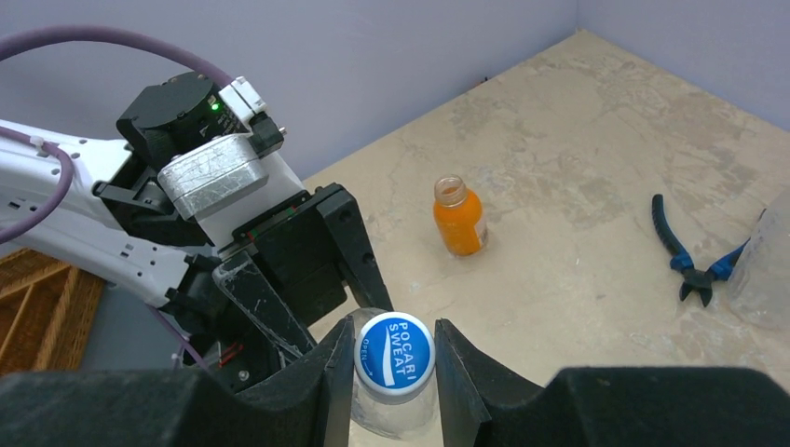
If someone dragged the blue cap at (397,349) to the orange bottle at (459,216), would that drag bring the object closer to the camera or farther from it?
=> farther
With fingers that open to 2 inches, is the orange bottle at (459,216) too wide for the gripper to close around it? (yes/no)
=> yes
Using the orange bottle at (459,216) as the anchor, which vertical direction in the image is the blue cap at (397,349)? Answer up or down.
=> down
